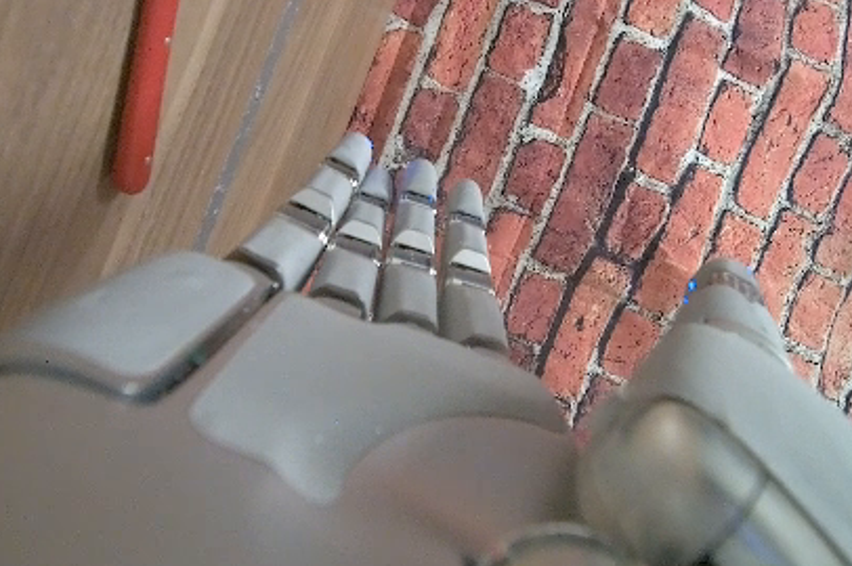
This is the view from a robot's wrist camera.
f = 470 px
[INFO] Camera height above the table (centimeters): 14.4
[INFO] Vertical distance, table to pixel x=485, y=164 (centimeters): 17.2
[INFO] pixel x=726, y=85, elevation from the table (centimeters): 40.7
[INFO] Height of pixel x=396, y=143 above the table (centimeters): 6.1
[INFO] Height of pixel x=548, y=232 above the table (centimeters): 27.4
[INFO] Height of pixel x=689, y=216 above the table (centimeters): 42.5
